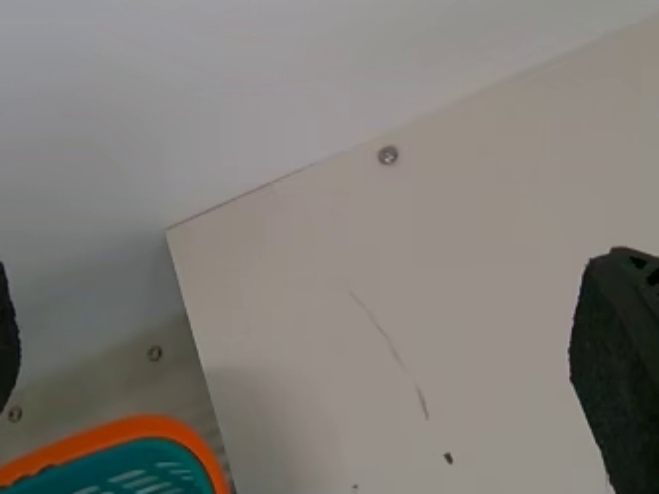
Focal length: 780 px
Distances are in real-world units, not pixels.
the spot at 179,439 / the spot at 403,356 distance	14.2 cm
the spot at 294,465 distance from lens	47.6 cm
depth of the spot at 78,233	52.9 cm
estimated depth of the spot at 481,147	52.2 cm
